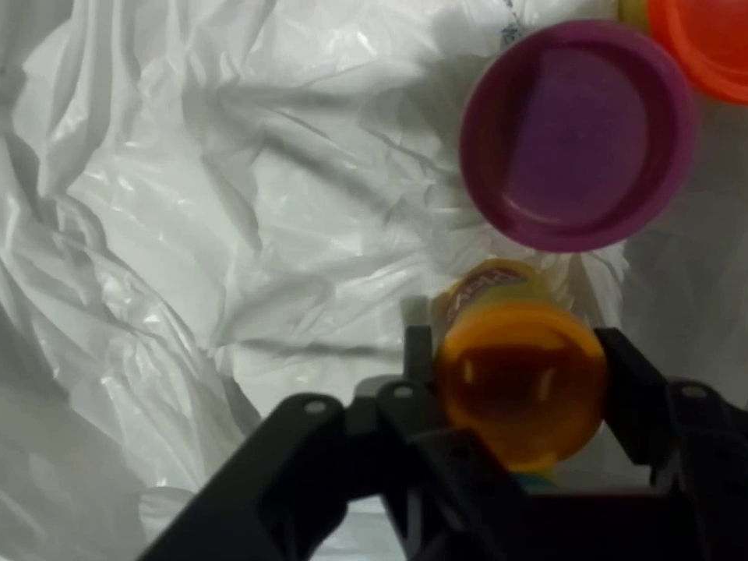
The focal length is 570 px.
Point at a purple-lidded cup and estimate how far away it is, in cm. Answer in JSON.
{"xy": [579, 115], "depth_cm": 12.7}
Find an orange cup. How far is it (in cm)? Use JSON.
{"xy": [520, 357], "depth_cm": 15.5}
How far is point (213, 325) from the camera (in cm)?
20.2
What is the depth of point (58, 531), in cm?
17.5
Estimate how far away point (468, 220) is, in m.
0.183
